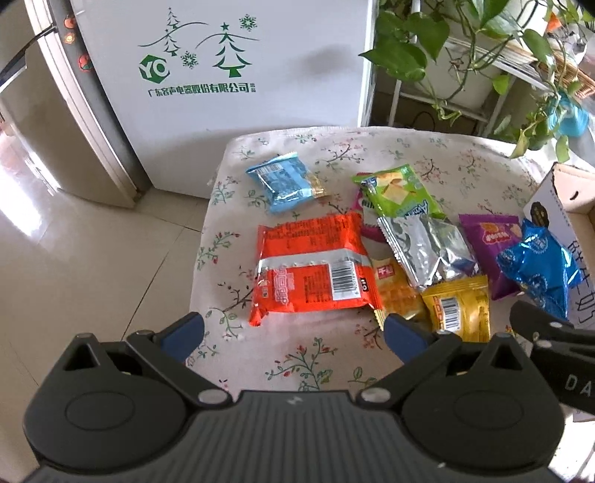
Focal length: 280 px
Q: Which is farther away in this picture, the big orange pack at (312,267) or the tiled floor at (93,252)?
A: The tiled floor.
Q: Please determine whether the white fridge at (223,74) is closer to the camera than the light blue pack at (283,181). Yes or no?
A: No.
Q: Please determine how far apart the floral tablecloth at (298,357) and the big orange pack at (312,267) are. I need it in cm. No need to be exact.
A: 7 cm.
Q: What's the depth of the floral tablecloth at (298,357) in this frame (cm)? No need to be exact.
A: 20 cm.
Q: In the actual world, the tiled floor at (93,252) is how far from the white fridge at (223,74) (cm)? No need to be exact.
A: 58 cm.
